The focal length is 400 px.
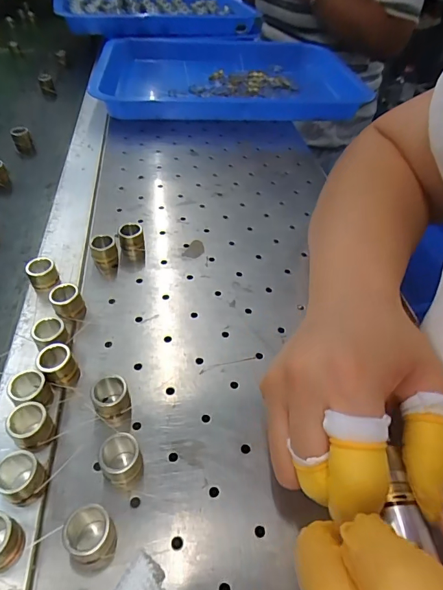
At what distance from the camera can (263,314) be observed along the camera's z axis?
0.986ft

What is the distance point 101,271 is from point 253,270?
0.415 ft

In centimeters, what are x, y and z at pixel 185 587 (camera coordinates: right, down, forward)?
(-1.6, 12.9, 18.5)

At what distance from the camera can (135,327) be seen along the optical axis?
0.941 feet

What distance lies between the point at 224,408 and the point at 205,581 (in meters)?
0.085

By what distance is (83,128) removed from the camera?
0.517 meters

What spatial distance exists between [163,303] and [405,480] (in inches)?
7.61

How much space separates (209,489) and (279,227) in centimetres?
24.4

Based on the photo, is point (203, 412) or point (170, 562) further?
point (203, 412)

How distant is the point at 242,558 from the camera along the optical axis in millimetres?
193

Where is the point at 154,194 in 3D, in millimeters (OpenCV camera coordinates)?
(-70, -105, 412)

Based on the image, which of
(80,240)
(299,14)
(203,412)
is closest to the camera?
(203,412)

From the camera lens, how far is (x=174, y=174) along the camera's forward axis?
1.437 ft

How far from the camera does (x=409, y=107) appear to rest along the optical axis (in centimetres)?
33.0

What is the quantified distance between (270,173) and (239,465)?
331mm

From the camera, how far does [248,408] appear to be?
0.247m

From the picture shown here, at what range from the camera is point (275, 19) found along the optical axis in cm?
110.9

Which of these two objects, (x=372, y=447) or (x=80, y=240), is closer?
(x=372, y=447)

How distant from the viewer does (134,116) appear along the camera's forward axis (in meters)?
0.533

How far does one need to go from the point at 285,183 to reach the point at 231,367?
25.3 cm

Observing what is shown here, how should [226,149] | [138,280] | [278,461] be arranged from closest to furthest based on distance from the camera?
[278,461]
[138,280]
[226,149]

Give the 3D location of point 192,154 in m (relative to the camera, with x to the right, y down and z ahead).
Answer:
(-0.036, -0.171, 0.478)

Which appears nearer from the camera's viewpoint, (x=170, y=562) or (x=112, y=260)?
(x=170, y=562)
